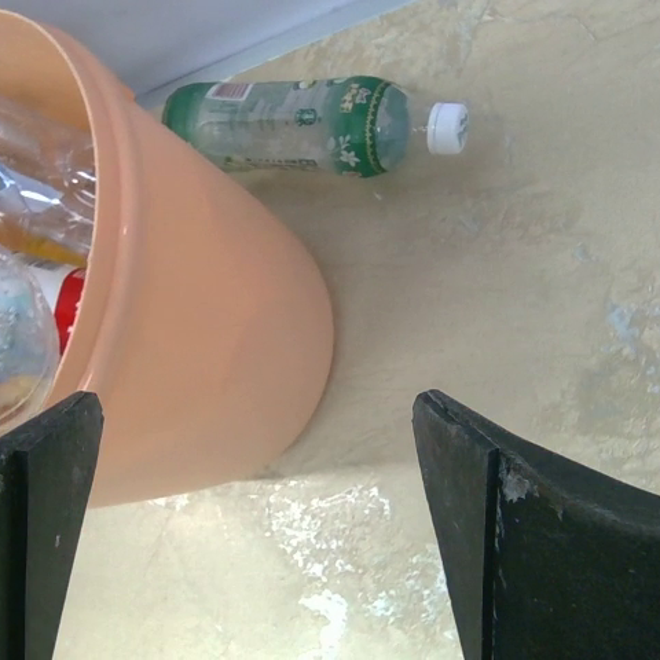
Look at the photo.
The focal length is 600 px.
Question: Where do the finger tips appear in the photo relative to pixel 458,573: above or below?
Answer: In the photo, the finger tips are above pixel 458,573.

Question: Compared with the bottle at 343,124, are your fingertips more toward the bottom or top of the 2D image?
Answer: The fingertips are closer to the bottom edge than the bottle at 343,124.

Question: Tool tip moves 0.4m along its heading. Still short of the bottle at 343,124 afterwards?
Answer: No.

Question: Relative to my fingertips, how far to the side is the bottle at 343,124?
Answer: Roughly 0.047m right for the bottle at 343,124.

